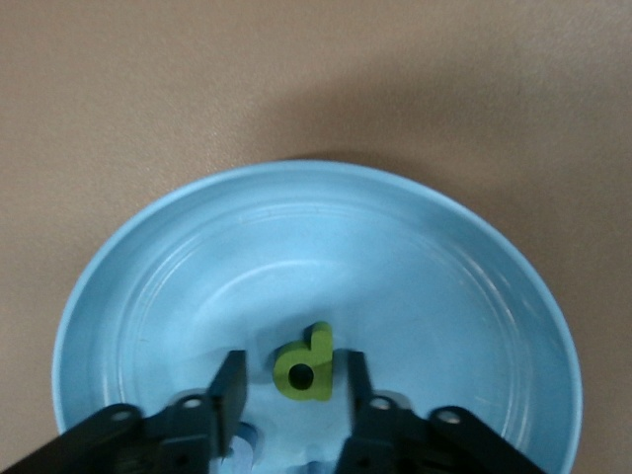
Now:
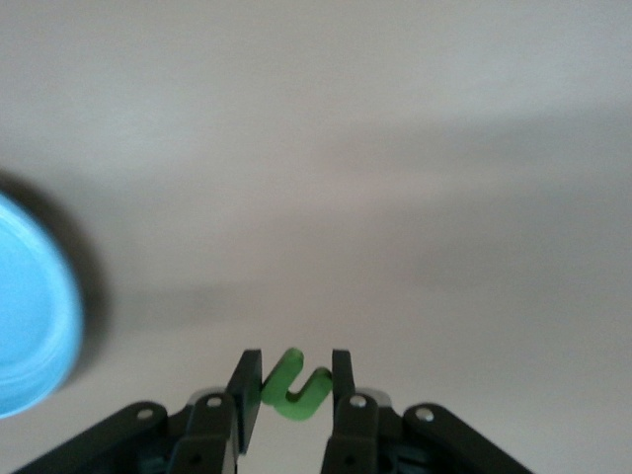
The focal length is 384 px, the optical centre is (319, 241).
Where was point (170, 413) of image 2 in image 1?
on the gripper
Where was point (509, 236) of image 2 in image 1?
out of view
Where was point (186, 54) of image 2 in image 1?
out of view
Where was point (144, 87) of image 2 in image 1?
out of view
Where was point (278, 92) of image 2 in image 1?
out of view
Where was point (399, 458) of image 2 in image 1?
on the gripper
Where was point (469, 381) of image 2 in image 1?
out of view
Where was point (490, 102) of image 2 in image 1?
out of view
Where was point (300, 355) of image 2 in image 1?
moved
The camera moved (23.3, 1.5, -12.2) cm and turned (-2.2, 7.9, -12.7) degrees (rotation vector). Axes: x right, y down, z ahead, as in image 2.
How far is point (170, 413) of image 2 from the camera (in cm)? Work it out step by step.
In image 1: it moves with the camera, so can't triangulate
Estimated depth ~ 32.6 cm
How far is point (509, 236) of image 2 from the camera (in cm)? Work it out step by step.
In image 1: out of view, so can't triangulate
Estimated depth ~ 28.8 cm
